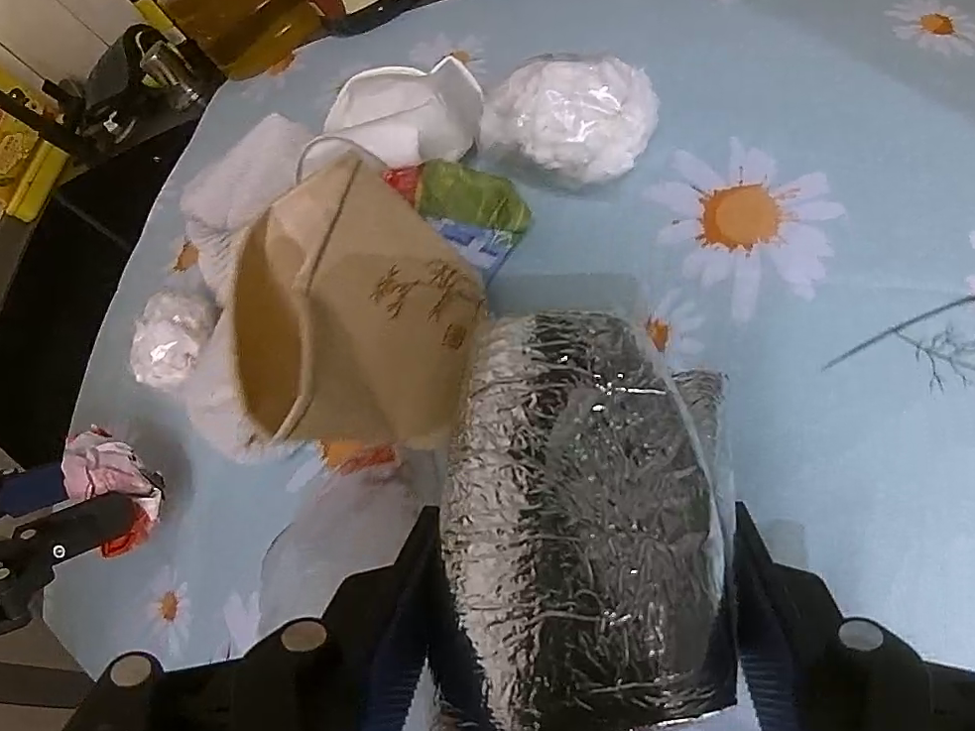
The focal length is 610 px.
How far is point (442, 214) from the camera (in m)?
0.184
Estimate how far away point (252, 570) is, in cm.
20.6
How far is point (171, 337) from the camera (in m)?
0.211
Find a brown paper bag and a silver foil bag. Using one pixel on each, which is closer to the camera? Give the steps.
Brown paper bag: at (355, 310), depth ≈ 14.7 cm
Silver foil bag: at (581, 633), depth ≈ 8.2 cm
Compare the depths: 8.2 < 14.7
Closer to the camera: silver foil bag
